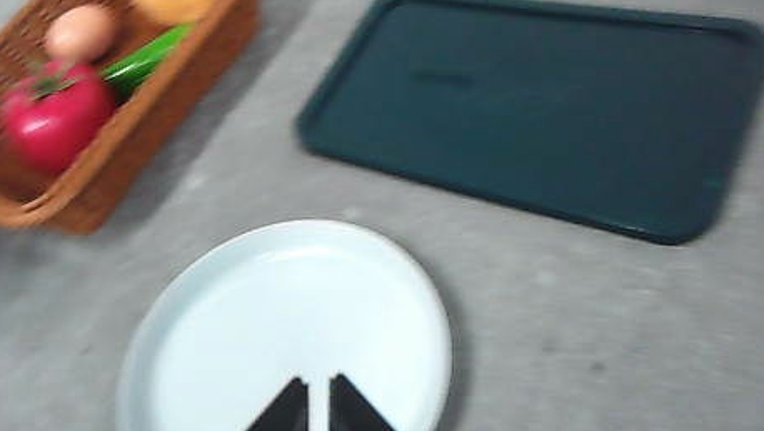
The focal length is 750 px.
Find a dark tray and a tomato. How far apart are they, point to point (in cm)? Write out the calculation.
Dark tray: at (604, 117), depth ≈ 44.5 cm
Tomato: at (59, 106), depth ≈ 51.1 cm
Difference across the image ≈ 34.4 cm
Depth difference = 51.1 - 44.5 = 6.6 cm
Straight-line distance = sqrt(difference across the image^2 + depth difference^2) = sqrt(34.4^2 + 6.6^2) = 35.0 cm
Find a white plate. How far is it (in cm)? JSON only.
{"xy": [311, 298], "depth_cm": 43.8}
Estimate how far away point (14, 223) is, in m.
0.474
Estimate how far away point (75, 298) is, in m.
0.504
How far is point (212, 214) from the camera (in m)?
0.508
